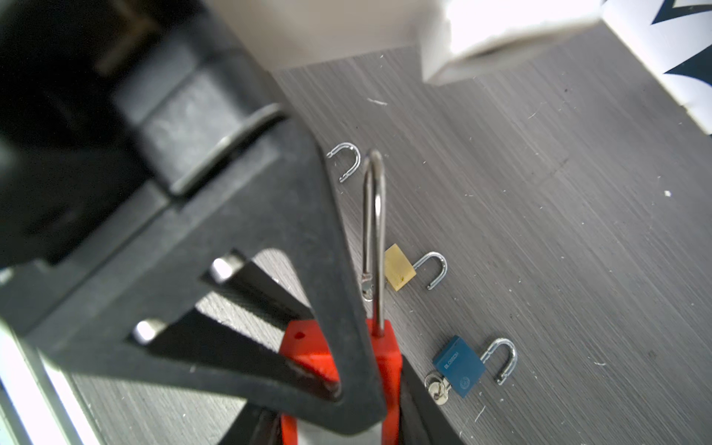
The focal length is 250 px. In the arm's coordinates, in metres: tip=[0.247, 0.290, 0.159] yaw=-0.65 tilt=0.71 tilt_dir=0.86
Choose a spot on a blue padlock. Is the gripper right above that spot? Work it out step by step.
Blue padlock: pixel (458, 363)
Going straight down, the gripper lands at: (337, 368)
Offset right in the image ~ 0.118 m
Offset up in the image ~ -0.035 m (measured parallel to the ground, though from here the point appears above the landing spot)
Image right, in the arm's axes = (cos(yaw), sin(yaw)) = (cos(-0.65), sin(-0.65)) = (0.796, -0.605)
Image up, in the arm's axes = (-sin(yaw), cos(yaw)) = (0.605, 0.796)
Move = offset right * image right + offset up * image up = 0.118 * (0.796, -0.605) + (-0.035) * (0.605, 0.796) = (0.073, -0.099) m
New position = tip + move = (0.247, 0.290) + (0.073, -0.099) = (0.320, 0.191) m
Distance to move = sqrt(0.073**2 + (-0.099)**2) = 0.123 m
Lined up (within 0.02 m)? 0.123 >= 0.02, so no
